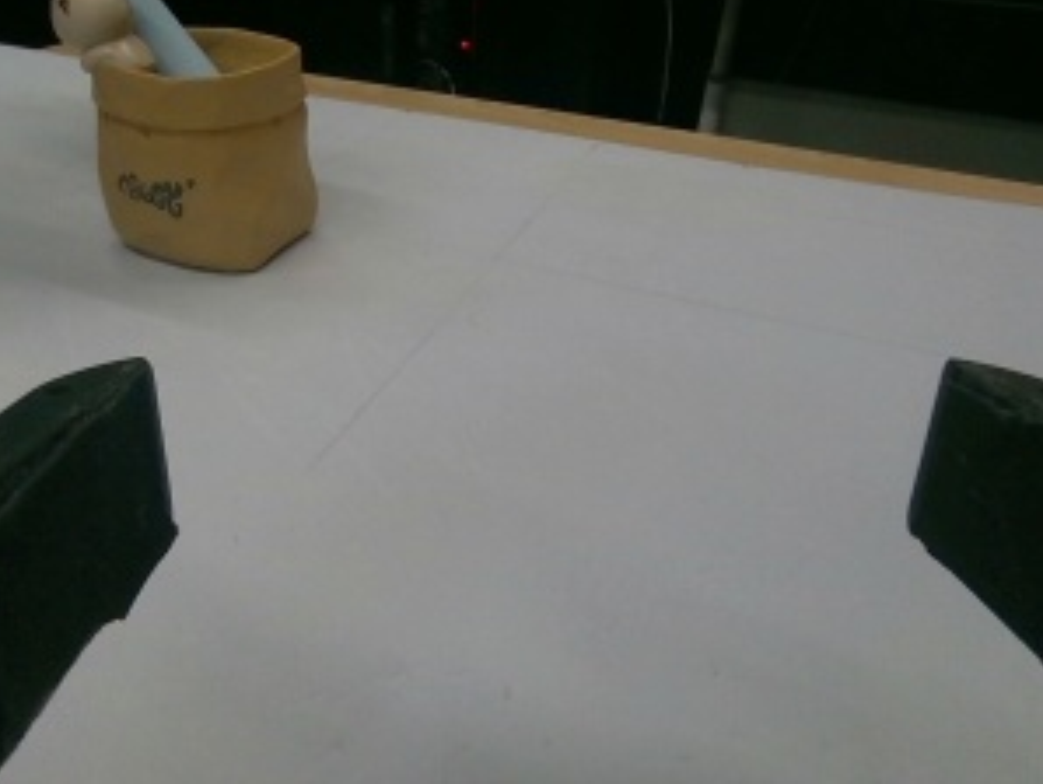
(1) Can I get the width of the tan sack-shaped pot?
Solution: 3.1 in
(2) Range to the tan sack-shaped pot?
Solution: 10.7 in
